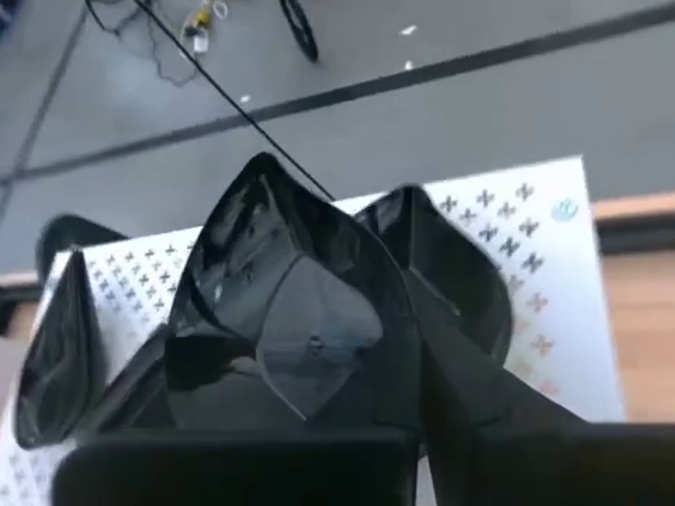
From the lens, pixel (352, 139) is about 1.54 meters away.
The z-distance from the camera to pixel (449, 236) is 0.15 meters.
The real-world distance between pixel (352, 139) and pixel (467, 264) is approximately 1.44 meters.
